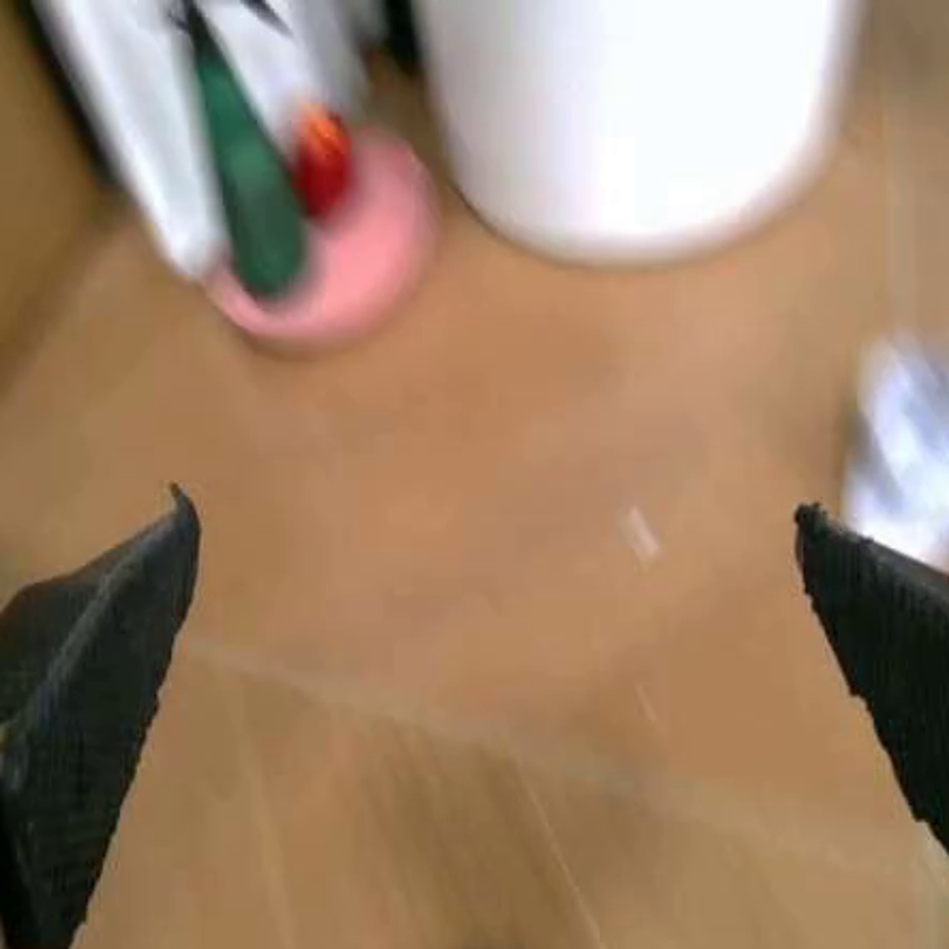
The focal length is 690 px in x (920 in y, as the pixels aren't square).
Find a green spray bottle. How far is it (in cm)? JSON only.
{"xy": [268, 247], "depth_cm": 60.7}
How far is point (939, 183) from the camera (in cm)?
50.7
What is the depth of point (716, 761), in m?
0.36
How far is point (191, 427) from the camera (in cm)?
59.0
